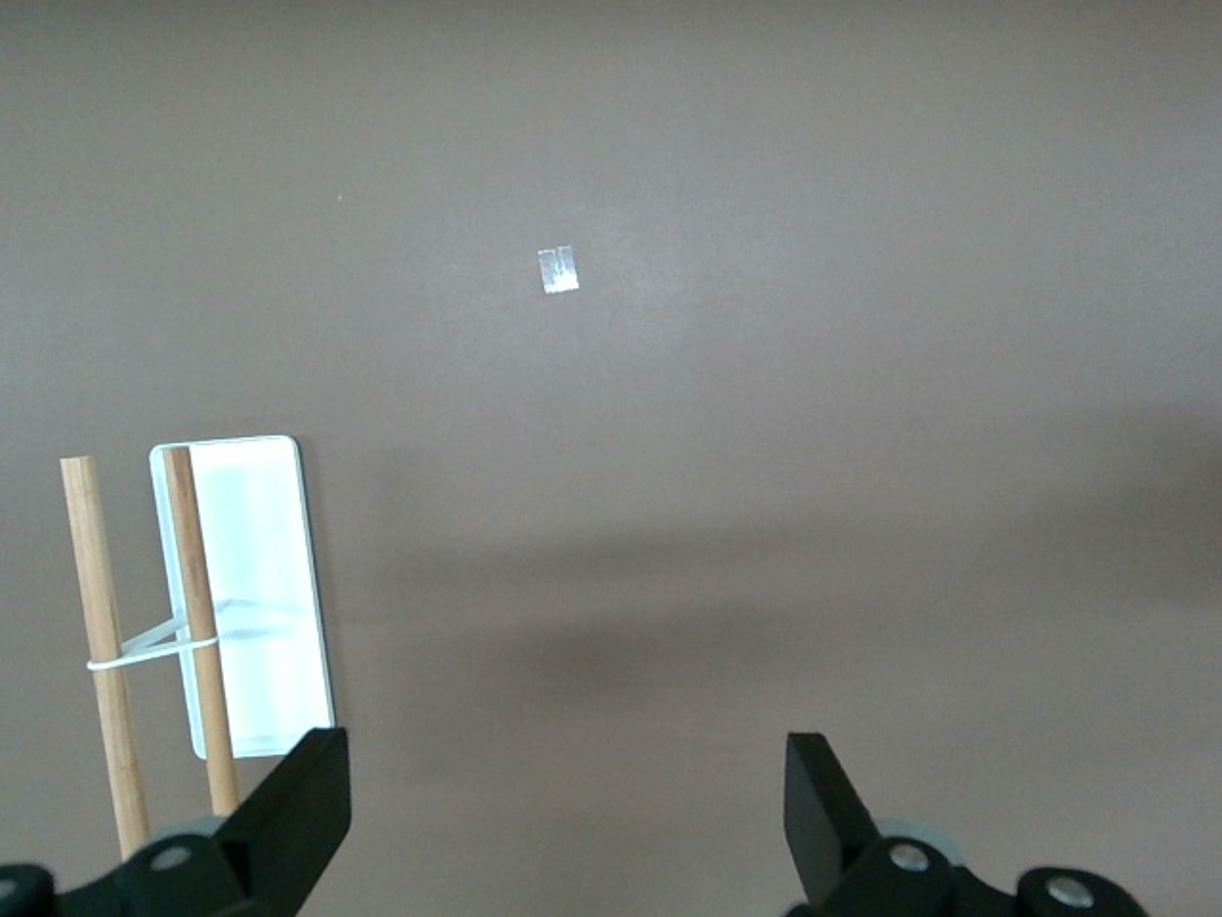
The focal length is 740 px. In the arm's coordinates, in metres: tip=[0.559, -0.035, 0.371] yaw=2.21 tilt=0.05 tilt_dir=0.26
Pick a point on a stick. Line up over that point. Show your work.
Stick: at (90, 549)
Going straight down, the gripper lands at: (612, 482)
Offset right in the picture ~ -0.285 m
Offset up in the picture ~ -0.011 m
Picture right, in the arm's axes = (cos(yaw), sin(yaw)) = (cos(2.21), sin(2.21)) = (-0.597, 0.803)
Picture up, in the arm's axes = (-sin(yaw), cos(yaw)) = (-0.803, -0.597)
Move = offset right * picture right + offset up * picture up = -0.285 * (-0.597, 0.803) + (-0.011) * (-0.803, -0.597) = (0.179, -0.222) m
New position = tip + move = (0.559, -0.035) + (0.179, -0.222) = (0.738, -0.257) m
Distance to move = sqrt(0.179**2 + (-0.222)**2) = 0.285 m
Lined up to begin with (within 0.02 m)? 0.285 >= 0.02, so no
